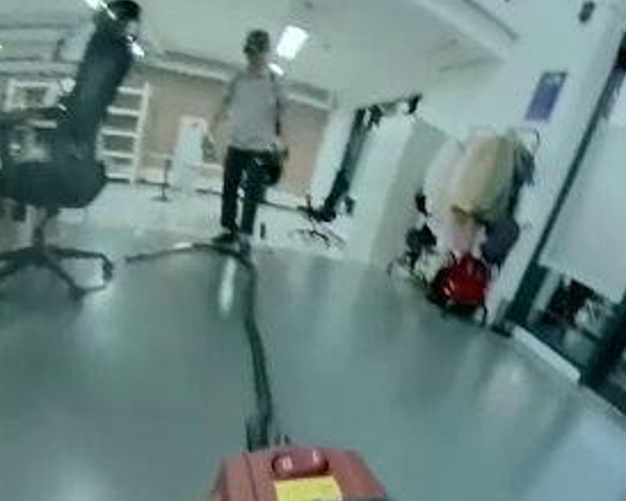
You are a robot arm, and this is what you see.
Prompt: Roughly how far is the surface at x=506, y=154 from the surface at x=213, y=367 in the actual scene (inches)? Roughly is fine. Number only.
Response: 87

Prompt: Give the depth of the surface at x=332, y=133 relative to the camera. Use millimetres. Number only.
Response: 7349

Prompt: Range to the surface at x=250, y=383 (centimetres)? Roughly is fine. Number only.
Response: 115

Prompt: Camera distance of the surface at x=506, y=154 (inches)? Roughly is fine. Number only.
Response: 87

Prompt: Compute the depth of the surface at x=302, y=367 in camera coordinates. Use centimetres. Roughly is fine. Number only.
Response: 131

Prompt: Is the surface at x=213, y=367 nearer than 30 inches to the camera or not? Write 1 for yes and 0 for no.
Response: 0

